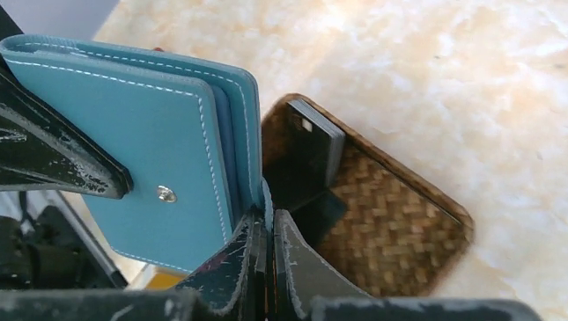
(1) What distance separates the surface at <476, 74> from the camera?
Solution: 35.6 cm.
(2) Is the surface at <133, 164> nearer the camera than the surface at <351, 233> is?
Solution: Yes.
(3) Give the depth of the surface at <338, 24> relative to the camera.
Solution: 42.5 cm.
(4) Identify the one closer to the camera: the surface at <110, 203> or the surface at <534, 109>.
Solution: The surface at <110, 203>.
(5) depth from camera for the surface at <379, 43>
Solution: 40.1 cm.
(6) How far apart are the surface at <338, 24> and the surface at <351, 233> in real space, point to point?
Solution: 23.0 cm.
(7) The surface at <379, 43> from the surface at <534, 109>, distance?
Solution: 15.8 cm.
